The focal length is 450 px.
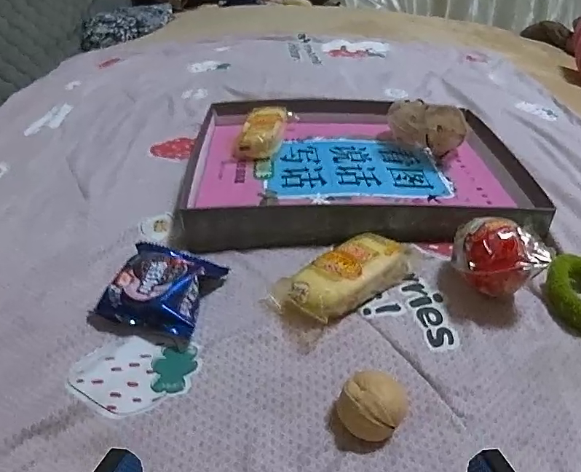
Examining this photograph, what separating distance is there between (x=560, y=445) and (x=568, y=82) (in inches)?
39.46

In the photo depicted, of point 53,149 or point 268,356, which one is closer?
point 268,356

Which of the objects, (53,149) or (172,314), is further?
(53,149)

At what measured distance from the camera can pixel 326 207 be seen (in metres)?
0.325

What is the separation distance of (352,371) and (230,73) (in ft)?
1.858

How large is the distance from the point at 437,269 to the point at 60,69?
83.9cm

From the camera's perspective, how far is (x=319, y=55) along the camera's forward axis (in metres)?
0.770

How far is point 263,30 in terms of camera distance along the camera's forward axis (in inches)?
41.91

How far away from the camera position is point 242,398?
0.711ft

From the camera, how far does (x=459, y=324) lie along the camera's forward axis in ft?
0.852

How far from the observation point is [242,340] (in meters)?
0.252

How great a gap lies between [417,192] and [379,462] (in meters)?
0.267

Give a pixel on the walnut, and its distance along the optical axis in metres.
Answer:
(370,405), 0.191 metres

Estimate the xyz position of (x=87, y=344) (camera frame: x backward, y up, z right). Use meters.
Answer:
(-0.244, -0.060, -0.123)

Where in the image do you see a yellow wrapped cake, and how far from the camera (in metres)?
(263, 130), 0.444 metres

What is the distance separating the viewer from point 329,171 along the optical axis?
0.422 m

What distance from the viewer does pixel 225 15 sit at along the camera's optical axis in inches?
53.21

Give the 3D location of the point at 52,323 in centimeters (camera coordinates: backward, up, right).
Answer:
(-25.8, -5.0, -15.5)

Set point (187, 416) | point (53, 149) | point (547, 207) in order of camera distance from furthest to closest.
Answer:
point (53, 149)
point (547, 207)
point (187, 416)

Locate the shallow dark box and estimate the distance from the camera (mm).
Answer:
[359, 228], 335 mm
